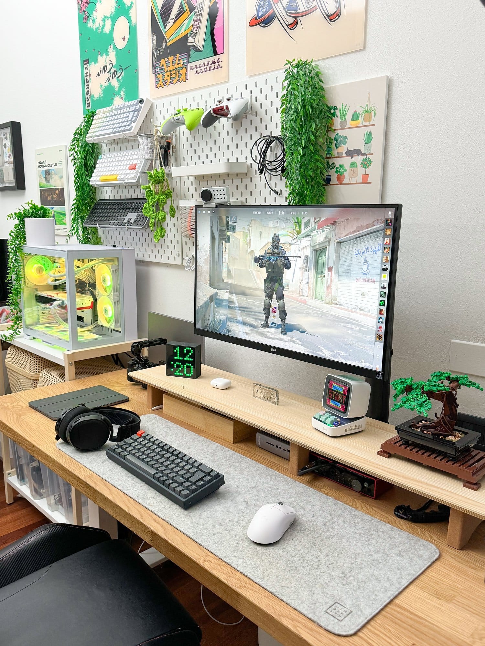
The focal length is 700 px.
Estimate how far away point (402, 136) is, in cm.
170.2
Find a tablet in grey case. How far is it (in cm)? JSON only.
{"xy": [77, 398], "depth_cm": 199.5}
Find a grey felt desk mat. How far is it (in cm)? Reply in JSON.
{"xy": [308, 551], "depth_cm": 132.1}
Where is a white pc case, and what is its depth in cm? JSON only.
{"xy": [79, 294], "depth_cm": 234.4}
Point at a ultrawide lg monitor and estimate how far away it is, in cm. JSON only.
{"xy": [301, 281], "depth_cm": 166.9}
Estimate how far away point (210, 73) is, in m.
2.134
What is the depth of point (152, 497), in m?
1.473
